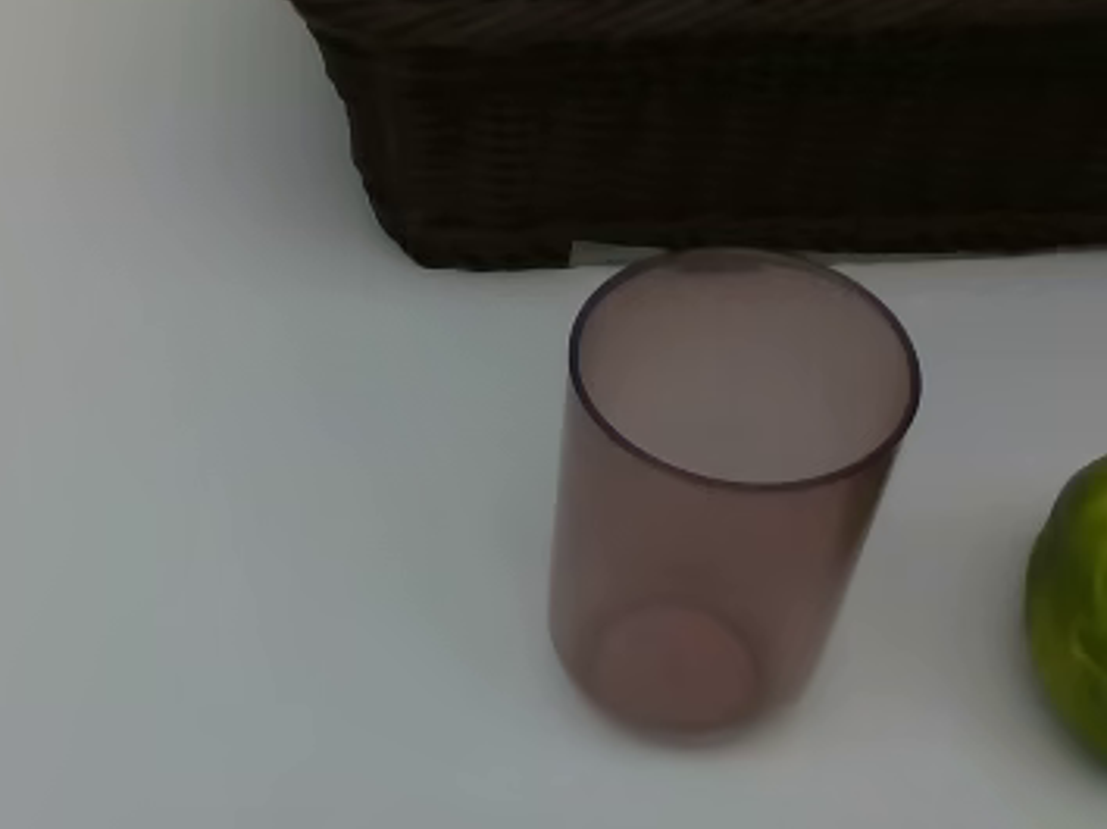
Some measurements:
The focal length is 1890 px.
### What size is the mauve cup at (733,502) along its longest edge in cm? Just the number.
10.7

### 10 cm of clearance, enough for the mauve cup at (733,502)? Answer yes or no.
Yes.

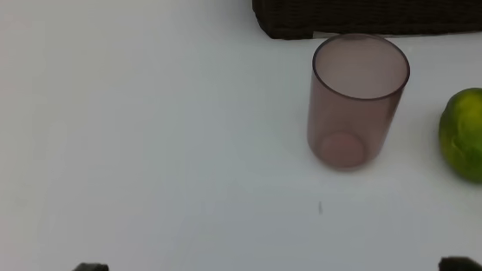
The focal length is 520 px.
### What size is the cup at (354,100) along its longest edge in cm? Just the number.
10.8

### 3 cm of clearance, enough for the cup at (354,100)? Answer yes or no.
No.

